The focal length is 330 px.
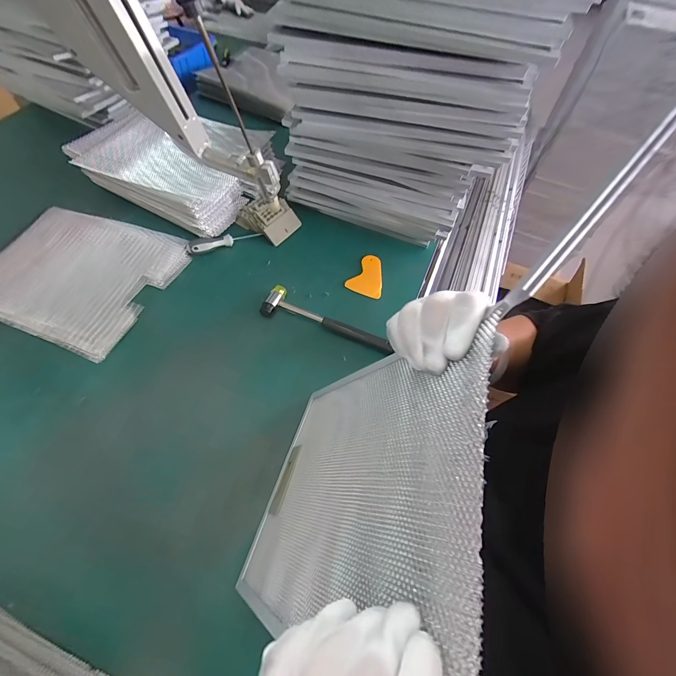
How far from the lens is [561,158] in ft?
3.900

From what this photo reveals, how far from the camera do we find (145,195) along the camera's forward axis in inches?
25.59

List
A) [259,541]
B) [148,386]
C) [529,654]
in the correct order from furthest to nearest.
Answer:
[148,386], [259,541], [529,654]

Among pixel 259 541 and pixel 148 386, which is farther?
pixel 148 386

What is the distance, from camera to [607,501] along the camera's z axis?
0.264m

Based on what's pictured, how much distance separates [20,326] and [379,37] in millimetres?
686

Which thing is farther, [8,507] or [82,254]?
[82,254]

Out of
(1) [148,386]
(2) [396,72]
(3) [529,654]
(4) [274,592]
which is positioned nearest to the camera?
(3) [529,654]

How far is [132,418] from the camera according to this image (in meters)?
0.495

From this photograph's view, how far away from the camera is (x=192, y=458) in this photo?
0.494 metres

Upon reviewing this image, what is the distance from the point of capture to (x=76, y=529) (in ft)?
1.354

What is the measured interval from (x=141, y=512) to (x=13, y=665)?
15.9 centimetres

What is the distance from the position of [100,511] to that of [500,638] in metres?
0.475

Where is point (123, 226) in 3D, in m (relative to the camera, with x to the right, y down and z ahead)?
(-0.429, -0.223, 0.648)

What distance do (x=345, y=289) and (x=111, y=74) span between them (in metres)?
0.447

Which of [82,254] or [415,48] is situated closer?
[415,48]

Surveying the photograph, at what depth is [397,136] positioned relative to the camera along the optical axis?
506mm

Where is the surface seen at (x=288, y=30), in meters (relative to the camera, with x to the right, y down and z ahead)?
(-0.064, -0.403, 0.426)

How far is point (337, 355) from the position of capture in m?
0.554

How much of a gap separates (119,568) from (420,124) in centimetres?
72.7

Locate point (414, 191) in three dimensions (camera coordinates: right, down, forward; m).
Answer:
(0.143, -0.272, 0.603)

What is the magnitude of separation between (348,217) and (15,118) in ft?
2.082

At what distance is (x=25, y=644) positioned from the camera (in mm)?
339
